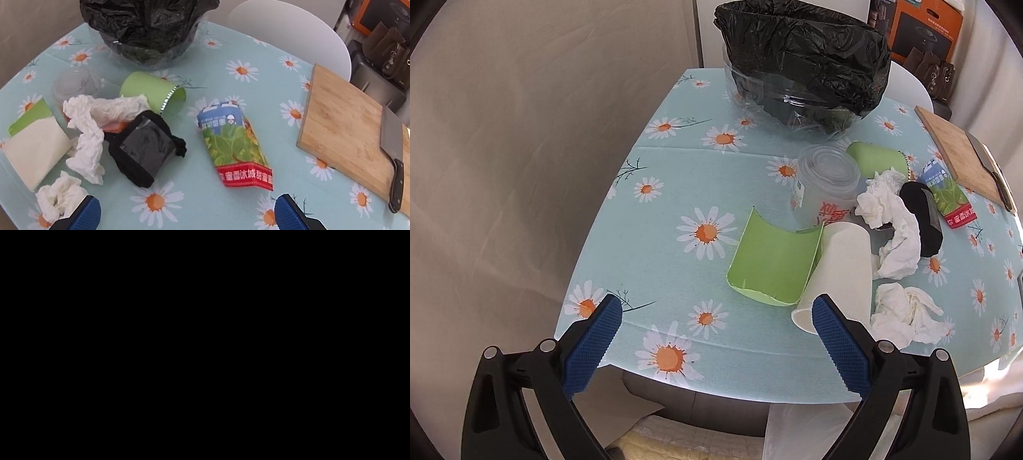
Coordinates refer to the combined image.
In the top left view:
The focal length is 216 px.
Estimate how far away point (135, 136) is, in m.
0.24
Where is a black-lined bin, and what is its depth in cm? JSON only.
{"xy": [147, 6], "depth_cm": 24.9}
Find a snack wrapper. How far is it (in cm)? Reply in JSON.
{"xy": [234, 149], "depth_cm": 25.7}
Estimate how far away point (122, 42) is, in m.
0.27
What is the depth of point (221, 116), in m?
0.28
